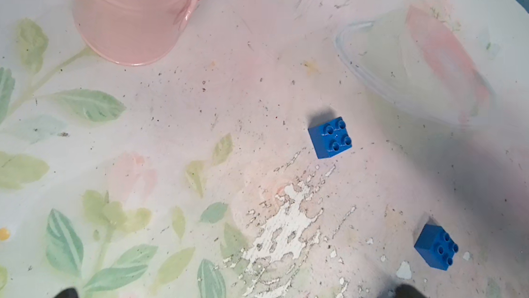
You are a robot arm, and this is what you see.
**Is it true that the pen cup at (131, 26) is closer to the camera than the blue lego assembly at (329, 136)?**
Yes.

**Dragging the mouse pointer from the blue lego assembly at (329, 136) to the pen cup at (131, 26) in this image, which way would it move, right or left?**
Left.

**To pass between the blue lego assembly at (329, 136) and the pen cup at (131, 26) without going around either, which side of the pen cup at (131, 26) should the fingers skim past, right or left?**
Right.

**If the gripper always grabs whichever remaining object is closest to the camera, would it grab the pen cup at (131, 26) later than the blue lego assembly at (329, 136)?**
No.

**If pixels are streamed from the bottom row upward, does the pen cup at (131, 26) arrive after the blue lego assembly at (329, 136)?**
Yes.

